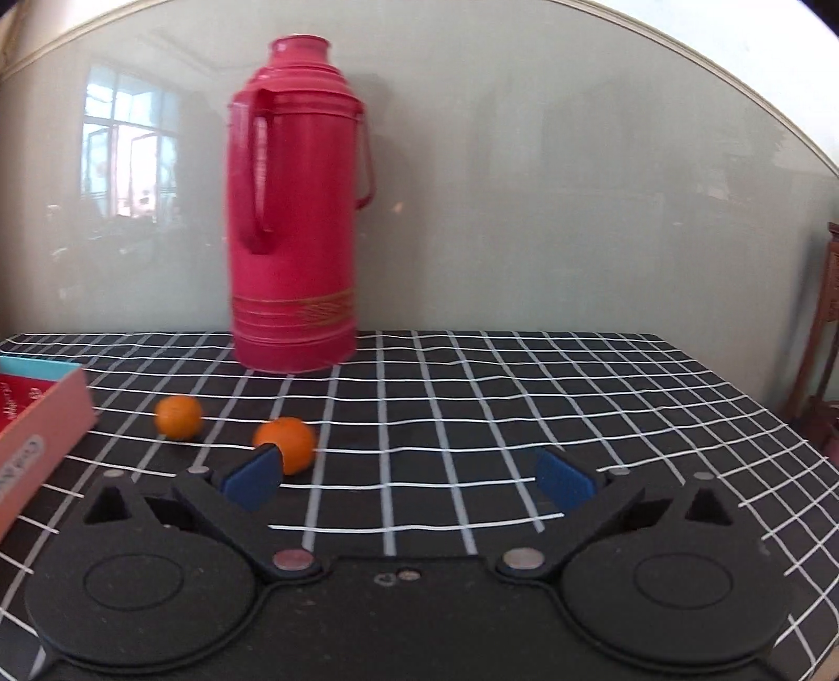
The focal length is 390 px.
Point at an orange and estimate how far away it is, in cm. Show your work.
Pixel: (289, 434)
Opposite edges: (267, 422), (312, 463)
Apparent size = sqrt((312 - 267)^2 + (463 - 422)^2) = 61 px
Physical size ≈ 4.1 cm
Depth = focal length * physical size / apparent size = 390 * 4.1 / 61 = 26.2 cm
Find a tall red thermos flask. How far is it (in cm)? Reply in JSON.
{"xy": [298, 117], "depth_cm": 29.4}
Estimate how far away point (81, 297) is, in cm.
45.6
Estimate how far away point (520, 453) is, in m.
0.283
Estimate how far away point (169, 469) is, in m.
0.234
